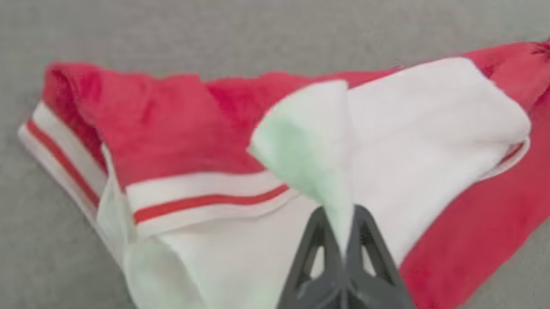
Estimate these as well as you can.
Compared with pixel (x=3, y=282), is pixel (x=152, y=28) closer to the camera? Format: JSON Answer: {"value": false}
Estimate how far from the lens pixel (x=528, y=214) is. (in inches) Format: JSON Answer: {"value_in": 11.2}
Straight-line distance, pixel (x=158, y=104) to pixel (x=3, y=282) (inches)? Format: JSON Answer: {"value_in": 3.3}
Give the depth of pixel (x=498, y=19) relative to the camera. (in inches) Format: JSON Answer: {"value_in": 14.7}
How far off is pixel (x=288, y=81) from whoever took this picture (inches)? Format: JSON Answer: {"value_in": 9.4}
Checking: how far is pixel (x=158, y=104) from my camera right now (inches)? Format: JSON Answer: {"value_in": 7.8}
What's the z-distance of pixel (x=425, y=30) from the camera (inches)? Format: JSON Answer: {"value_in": 12.5}
